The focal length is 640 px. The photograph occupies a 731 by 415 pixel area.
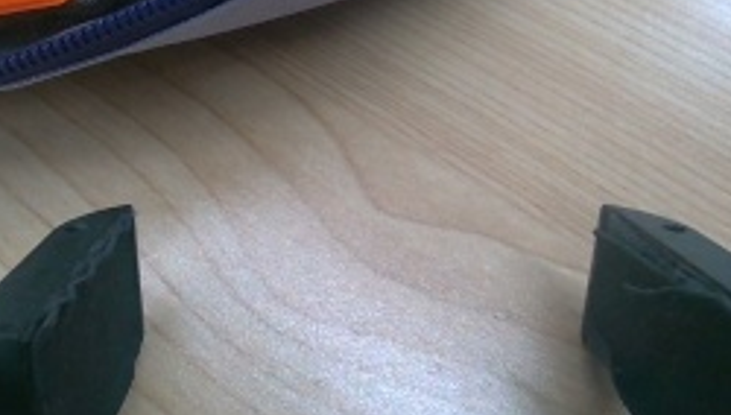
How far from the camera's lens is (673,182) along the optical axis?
124 mm

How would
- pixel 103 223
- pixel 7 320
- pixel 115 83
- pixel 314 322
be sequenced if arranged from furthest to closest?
pixel 115 83 > pixel 314 322 > pixel 103 223 > pixel 7 320

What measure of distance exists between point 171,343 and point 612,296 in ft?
0.217

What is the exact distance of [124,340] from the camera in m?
0.082

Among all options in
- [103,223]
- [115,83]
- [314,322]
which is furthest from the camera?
[115,83]

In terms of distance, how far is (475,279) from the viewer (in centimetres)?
11.1

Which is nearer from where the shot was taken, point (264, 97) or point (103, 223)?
point (103, 223)

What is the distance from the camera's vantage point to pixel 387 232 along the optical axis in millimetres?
114

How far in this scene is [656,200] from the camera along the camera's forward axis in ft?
0.398

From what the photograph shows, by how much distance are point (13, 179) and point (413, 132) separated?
3.01 inches

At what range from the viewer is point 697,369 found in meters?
0.072

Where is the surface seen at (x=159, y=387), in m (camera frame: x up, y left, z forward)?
(-0.028, 0.032, 0.097)

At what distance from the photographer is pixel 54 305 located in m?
0.062

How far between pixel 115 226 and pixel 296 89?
5.9 cm

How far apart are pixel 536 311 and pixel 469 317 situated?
1.1cm

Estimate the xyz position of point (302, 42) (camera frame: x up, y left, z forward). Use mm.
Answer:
(35, 14, 135)

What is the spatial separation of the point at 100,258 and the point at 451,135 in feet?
0.242

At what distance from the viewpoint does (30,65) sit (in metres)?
0.095

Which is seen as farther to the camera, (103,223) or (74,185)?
(74,185)

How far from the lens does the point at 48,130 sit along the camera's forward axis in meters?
0.119

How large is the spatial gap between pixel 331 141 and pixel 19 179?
0.059 m

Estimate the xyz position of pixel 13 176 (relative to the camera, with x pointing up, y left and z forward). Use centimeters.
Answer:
(0.6, 6.6, 11.3)

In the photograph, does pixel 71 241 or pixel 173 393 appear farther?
pixel 173 393
